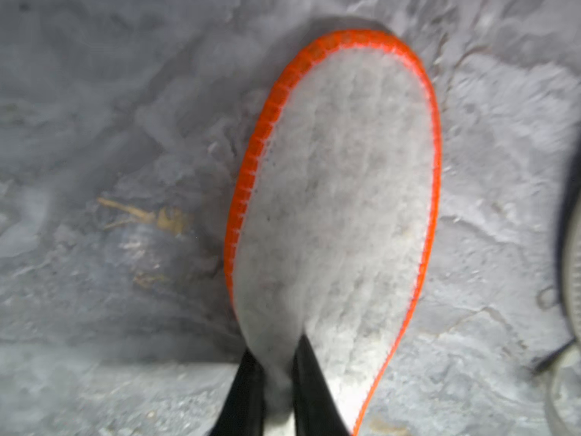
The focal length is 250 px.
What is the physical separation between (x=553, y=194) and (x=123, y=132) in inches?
5.38

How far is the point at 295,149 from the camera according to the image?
2.69 inches

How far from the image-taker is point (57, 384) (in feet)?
0.268

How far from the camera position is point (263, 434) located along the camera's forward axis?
8.3cm

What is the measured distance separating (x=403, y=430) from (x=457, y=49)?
141mm

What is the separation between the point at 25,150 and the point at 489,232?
5.51 inches

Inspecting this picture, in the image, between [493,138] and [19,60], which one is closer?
[19,60]

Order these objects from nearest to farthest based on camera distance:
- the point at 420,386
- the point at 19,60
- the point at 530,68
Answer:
the point at 19,60 → the point at 530,68 → the point at 420,386

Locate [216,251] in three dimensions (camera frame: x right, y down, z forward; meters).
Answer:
(-0.022, 0.009, 0.076)

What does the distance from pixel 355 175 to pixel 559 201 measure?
77 mm

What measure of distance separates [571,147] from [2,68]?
160mm

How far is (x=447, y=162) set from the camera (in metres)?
0.082

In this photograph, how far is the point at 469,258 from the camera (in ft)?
0.311

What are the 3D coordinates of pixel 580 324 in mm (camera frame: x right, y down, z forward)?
(123, 42, 115)

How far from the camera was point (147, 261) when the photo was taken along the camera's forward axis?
2.89 inches

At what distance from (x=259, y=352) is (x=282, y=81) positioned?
0.075 metres

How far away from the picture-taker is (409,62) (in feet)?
0.225

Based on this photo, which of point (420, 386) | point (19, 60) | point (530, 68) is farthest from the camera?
point (420, 386)

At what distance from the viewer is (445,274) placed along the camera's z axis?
9.6 centimetres

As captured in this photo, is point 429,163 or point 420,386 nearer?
point 429,163

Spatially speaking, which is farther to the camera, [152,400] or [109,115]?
[152,400]

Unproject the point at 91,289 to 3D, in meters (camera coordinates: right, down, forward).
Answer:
(-0.059, 0.020, 0.074)

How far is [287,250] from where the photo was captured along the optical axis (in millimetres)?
77
